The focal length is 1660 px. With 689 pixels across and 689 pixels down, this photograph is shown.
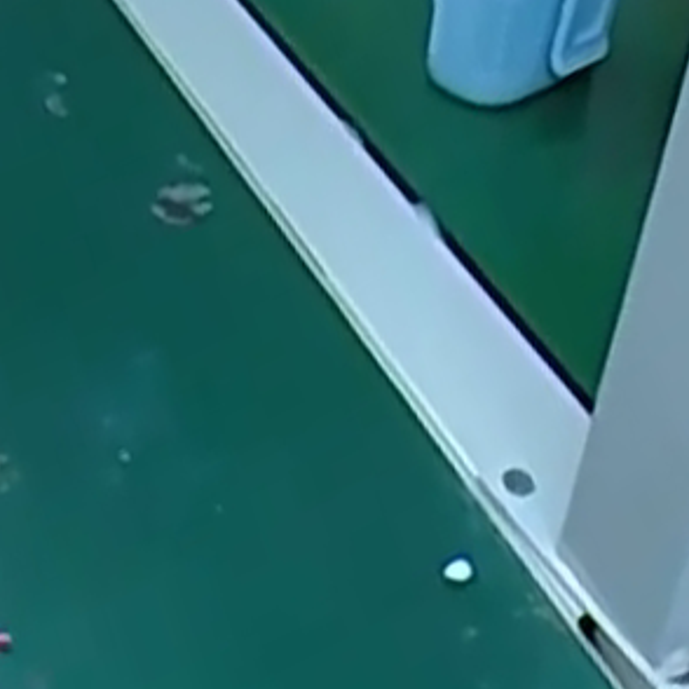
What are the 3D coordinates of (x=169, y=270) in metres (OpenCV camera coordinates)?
(-0.049, -0.021, 0.462)

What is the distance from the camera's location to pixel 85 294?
443 millimetres

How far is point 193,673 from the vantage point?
348mm

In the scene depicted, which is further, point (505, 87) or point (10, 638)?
point (505, 87)

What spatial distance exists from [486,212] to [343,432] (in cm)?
16.2

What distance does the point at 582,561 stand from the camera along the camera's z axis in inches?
14.73

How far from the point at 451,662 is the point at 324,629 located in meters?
0.03

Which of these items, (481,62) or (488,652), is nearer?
(488,652)

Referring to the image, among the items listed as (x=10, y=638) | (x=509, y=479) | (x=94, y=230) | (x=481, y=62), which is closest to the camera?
(x=10, y=638)

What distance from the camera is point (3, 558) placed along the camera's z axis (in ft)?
1.21

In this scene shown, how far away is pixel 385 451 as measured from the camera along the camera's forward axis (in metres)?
0.41

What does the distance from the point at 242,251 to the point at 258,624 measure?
0.14 metres

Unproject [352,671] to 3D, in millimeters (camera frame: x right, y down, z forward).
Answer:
(1, 69, 354)

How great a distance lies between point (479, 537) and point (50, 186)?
176mm

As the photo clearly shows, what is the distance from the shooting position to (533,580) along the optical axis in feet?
1.25

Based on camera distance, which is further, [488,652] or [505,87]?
[505,87]

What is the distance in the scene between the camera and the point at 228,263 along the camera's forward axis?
0.47 m

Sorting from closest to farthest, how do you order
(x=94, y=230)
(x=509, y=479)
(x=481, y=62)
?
(x=509, y=479) → (x=94, y=230) → (x=481, y=62)

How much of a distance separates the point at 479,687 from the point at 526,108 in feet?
0.83

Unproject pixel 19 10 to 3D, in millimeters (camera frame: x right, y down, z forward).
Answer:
(-114, -117, 570)

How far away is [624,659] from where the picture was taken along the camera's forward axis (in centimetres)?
36.4

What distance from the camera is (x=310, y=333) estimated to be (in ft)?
1.47

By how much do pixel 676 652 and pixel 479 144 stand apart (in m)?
0.24
